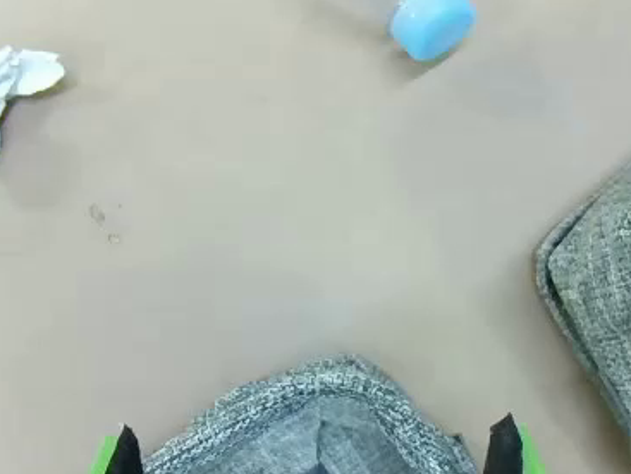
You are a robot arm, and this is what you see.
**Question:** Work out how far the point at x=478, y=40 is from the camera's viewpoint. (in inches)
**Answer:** 10.0 in

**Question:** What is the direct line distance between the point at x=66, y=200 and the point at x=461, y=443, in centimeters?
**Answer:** 19.6 cm

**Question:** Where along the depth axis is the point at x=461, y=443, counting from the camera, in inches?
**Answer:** 8.9 in

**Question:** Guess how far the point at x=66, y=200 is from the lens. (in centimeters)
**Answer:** 26.1 cm

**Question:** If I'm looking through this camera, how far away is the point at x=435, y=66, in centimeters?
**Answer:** 25.5 cm

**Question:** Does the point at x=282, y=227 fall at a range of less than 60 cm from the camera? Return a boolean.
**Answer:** true

